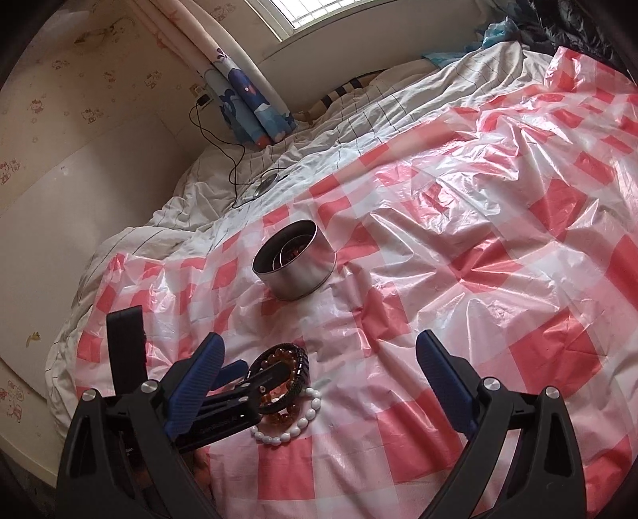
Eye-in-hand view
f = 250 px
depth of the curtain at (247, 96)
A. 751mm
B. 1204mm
A

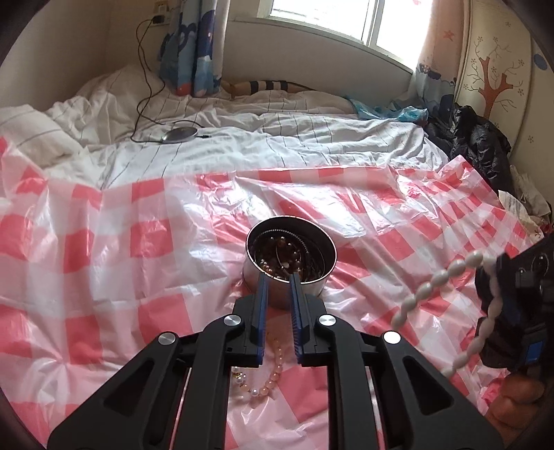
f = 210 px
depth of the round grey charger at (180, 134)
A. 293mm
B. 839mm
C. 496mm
C

